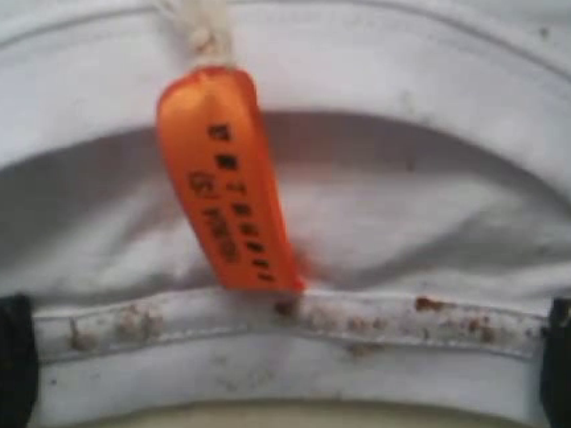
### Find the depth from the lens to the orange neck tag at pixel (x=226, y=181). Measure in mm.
95mm

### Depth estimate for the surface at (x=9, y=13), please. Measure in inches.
4.0in

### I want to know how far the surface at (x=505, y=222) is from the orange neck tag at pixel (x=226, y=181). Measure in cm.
5.3cm

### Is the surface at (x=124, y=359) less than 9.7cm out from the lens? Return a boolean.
false

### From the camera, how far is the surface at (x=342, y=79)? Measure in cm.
10.3cm

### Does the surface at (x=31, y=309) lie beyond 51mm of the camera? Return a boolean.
true

